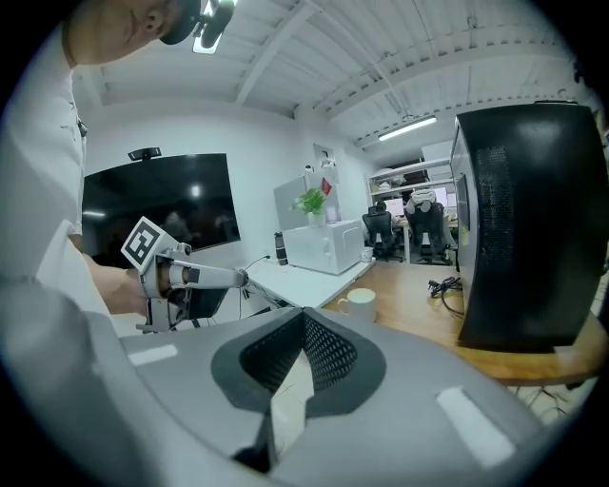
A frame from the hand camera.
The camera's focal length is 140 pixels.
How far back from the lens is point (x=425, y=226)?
1.43 m
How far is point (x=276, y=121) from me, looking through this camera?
1.69 m
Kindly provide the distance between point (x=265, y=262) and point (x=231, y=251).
0.40 m
